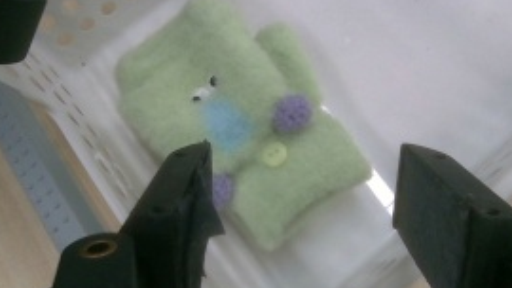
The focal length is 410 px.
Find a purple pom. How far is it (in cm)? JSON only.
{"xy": [292, 107], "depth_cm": 16.7}
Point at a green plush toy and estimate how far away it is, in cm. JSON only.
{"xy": [219, 86], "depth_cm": 17.8}
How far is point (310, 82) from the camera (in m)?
0.189
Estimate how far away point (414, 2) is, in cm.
23.3
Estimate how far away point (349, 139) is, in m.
0.173
